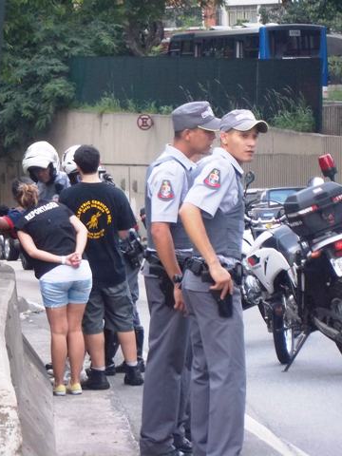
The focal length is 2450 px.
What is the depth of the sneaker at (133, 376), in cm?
1790.0
